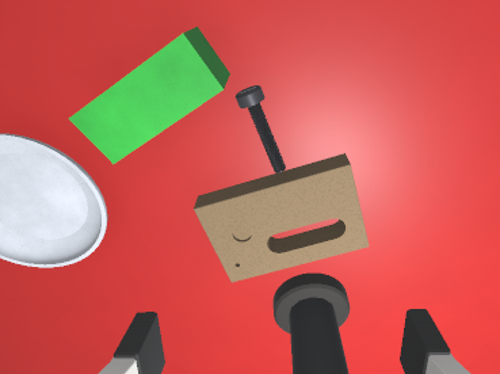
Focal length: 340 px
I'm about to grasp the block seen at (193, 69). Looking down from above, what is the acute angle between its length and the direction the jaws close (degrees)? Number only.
32

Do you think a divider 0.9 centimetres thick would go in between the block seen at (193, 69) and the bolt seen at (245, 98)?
yes

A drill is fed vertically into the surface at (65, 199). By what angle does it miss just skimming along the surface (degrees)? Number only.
90

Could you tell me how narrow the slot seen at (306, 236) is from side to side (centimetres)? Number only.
2.5

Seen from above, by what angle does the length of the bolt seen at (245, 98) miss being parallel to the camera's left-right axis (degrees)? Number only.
67

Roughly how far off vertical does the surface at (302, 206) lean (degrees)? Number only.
90

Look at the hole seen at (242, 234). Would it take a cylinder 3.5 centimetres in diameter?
no

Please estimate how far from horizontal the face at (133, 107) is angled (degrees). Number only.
0

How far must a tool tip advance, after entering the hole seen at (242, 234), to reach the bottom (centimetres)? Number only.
0.4

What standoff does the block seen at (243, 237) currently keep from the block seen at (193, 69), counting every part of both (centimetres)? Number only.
7.7

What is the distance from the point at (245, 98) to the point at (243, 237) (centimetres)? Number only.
14.1

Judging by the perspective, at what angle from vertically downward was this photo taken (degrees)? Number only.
30

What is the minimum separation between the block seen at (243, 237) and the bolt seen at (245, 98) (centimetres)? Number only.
0.8

